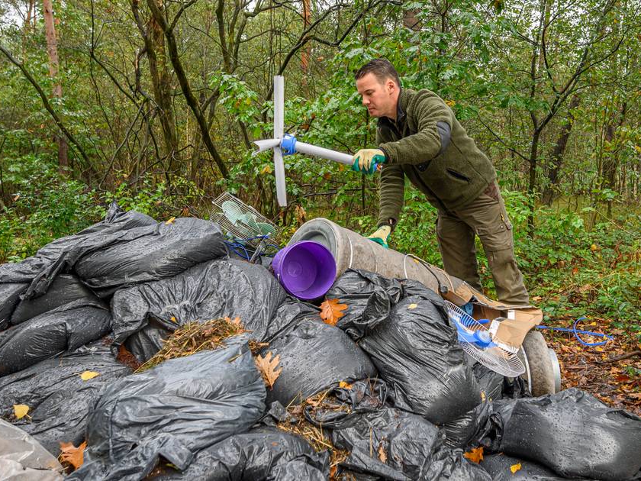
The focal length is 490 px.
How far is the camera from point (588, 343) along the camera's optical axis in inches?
143

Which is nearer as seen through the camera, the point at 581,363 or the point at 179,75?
the point at 581,363

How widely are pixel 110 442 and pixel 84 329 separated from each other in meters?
0.94

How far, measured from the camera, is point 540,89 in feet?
19.2

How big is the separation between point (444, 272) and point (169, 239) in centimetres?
178

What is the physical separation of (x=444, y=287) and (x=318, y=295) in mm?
846

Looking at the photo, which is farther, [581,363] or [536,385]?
[581,363]

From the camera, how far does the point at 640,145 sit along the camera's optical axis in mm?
5819

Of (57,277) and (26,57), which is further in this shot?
(26,57)

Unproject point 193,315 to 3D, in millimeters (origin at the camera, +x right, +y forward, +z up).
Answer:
(-638, 2406, -376)

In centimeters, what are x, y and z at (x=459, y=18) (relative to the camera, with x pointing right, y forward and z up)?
(119, 422, 191)

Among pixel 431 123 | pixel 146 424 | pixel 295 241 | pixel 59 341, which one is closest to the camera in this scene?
pixel 146 424

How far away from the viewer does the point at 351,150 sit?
488 cm

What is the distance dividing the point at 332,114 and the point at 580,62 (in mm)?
3097

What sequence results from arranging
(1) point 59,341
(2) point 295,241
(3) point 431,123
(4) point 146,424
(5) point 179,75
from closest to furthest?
(4) point 146,424
(1) point 59,341
(3) point 431,123
(2) point 295,241
(5) point 179,75

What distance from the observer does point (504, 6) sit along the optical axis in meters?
4.88

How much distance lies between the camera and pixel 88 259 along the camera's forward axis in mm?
2591

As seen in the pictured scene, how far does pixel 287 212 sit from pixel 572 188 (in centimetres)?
413

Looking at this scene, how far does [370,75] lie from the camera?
2.92 meters

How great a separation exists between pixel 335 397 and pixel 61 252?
5.74 feet

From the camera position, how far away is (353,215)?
598cm

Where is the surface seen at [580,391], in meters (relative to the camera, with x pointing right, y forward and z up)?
(1.14, 2.19, -0.67)

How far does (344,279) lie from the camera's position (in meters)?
2.66
